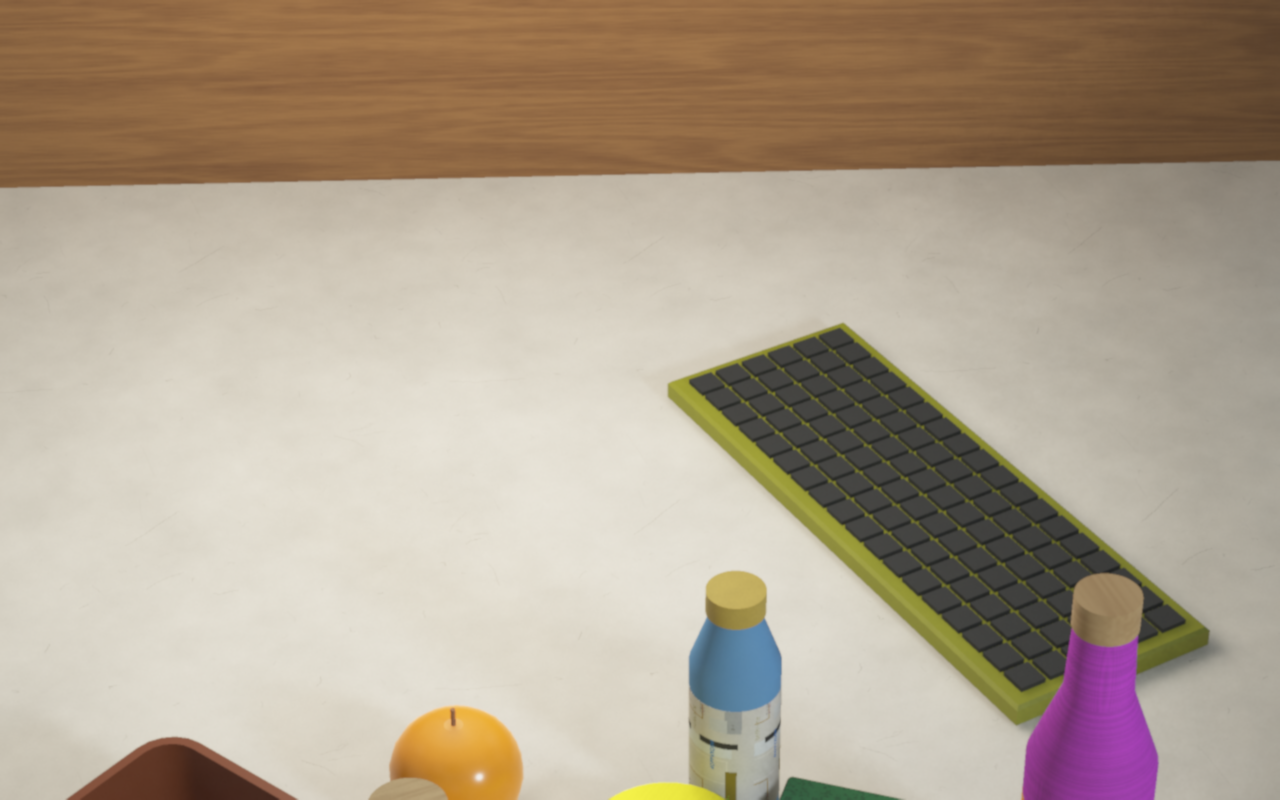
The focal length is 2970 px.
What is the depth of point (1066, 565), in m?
1.659
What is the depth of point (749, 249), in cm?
196.8
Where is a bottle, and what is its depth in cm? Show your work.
Position in the image: (735, 693)
Opposite edges: (688, 685), (781, 685)
Size in the image = 781 - 688 = 93 px
Actual size ≈ 4.6 cm
Distance = focal length · actual size / size in the image = 2970 · 4.6 / 93 = 146.9 cm
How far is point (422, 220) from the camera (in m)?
2.003
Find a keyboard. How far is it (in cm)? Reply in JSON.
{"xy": [922, 511], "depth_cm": 170.2}
